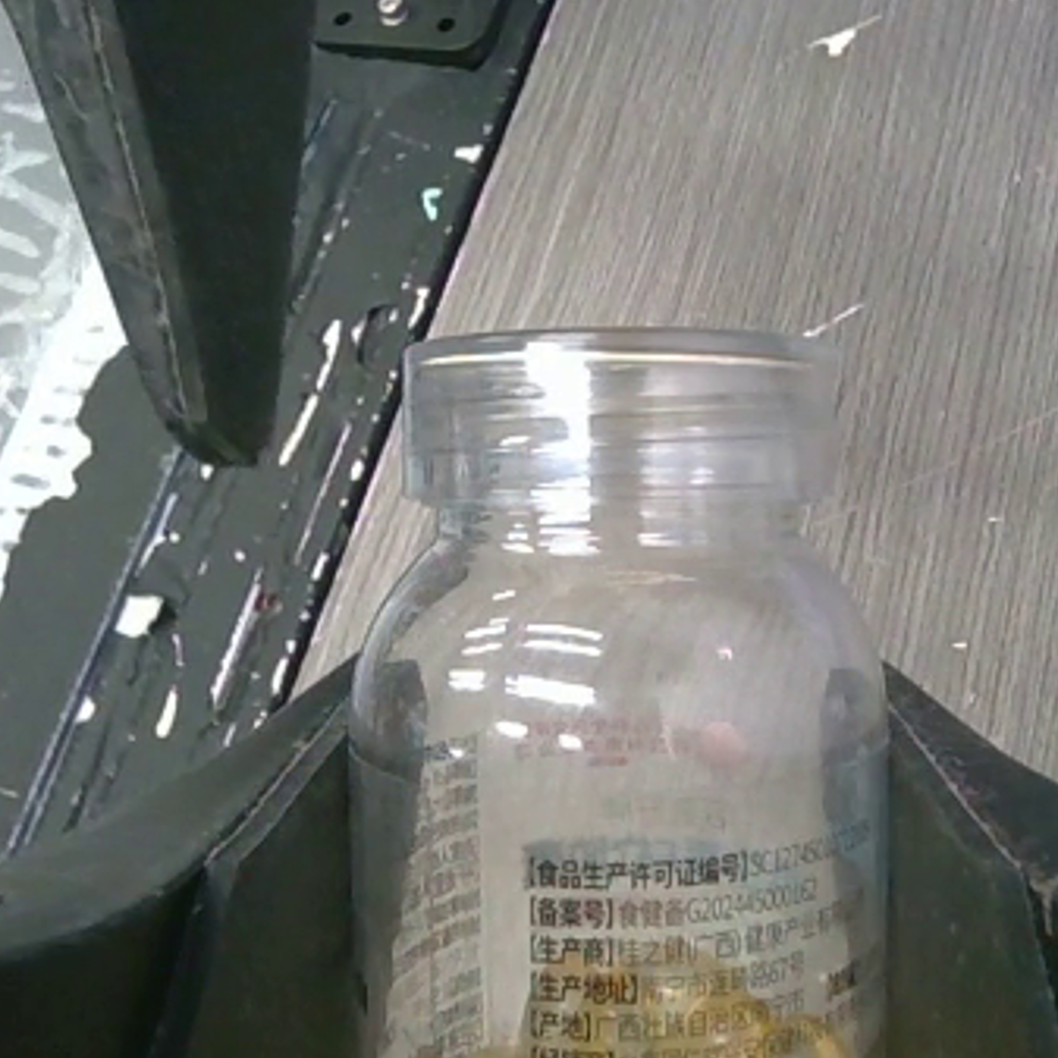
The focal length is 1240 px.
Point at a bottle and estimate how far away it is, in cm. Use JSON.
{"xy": [616, 701], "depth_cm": 9.6}
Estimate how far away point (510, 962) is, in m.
0.096
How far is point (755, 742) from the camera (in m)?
0.097
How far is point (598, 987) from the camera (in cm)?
9.4
